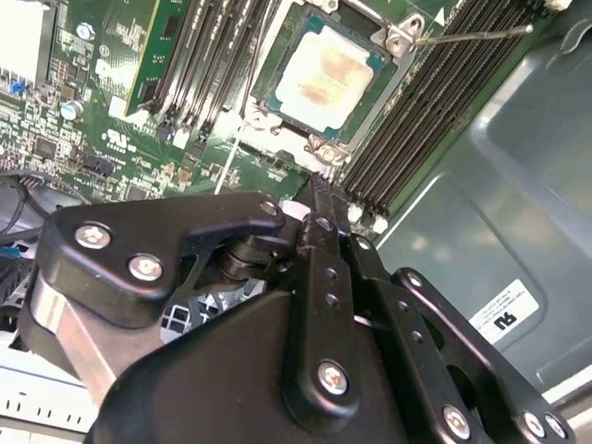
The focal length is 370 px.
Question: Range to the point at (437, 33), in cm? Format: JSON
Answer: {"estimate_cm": 19.1}

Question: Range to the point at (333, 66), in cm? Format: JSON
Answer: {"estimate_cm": 19.2}

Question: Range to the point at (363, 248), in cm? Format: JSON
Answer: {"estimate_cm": 12.5}

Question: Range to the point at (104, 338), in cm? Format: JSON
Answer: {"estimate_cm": 6.4}

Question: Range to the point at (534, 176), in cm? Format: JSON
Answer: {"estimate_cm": 16.9}

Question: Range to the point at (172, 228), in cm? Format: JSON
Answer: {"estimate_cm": 8.4}

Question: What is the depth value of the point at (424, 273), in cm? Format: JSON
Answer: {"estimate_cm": 20.9}

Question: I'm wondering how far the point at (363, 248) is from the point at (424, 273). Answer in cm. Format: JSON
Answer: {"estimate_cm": 10.0}

